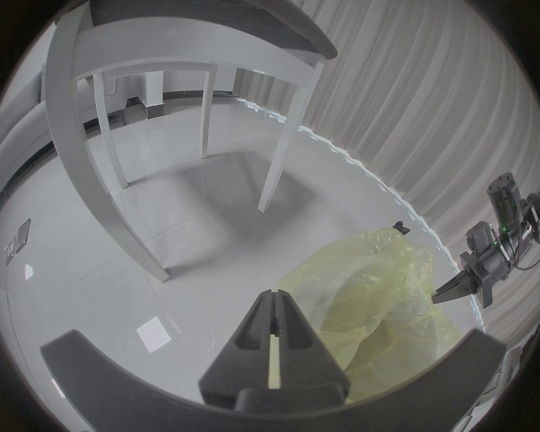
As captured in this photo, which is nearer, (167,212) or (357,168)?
(167,212)

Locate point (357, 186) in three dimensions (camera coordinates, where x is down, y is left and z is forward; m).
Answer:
(-0.197, -0.559, 0.837)

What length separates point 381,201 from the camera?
2.727 feet

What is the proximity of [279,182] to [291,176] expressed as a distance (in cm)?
9.3

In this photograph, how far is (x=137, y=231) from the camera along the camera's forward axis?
11.85 inches

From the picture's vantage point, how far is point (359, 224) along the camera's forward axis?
0.578 m

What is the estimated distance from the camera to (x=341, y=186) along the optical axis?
2.470 feet

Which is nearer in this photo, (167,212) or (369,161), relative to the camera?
(167,212)

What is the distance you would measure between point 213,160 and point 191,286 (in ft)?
1.643

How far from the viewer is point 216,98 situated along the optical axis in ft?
4.891

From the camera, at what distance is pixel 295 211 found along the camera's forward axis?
50.9cm

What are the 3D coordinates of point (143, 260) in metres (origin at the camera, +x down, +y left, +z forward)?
(0.069, 0.201, 0.180)

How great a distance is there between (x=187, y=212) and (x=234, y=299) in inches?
10.63

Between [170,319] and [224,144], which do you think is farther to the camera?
[224,144]

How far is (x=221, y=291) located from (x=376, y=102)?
1.517 m

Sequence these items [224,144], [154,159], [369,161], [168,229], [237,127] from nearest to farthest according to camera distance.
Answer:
[168,229]
[154,159]
[224,144]
[237,127]
[369,161]

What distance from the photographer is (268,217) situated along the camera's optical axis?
457 mm

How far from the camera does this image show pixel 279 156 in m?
0.322

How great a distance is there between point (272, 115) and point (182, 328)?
6.127 feet

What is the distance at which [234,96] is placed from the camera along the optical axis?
65.09 inches

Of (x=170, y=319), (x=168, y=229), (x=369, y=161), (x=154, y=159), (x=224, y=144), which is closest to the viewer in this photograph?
(x=170, y=319)

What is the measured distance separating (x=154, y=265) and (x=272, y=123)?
1.389 meters

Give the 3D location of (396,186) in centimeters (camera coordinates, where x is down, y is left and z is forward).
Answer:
(-26.1, -109.3, 100.0)
